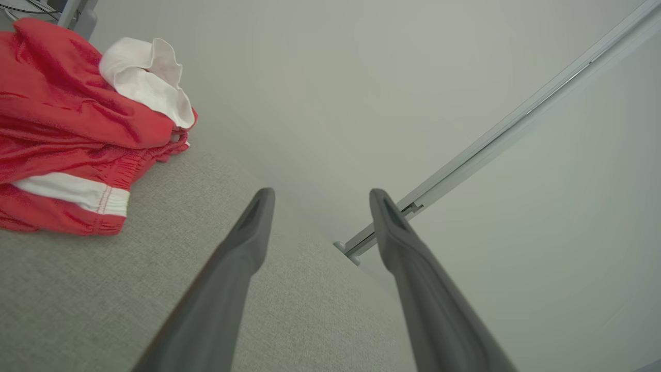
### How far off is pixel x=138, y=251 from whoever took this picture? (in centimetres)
approx. 21.0 centimetres

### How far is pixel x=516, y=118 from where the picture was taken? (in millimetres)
approx. 633 millimetres

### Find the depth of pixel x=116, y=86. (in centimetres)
approx. 20.9 centimetres

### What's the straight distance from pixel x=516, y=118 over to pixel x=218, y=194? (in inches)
approx. 28.0 inches

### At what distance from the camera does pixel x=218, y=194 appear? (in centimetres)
approx. 33.6 centimetres

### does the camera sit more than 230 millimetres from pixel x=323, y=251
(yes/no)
yes

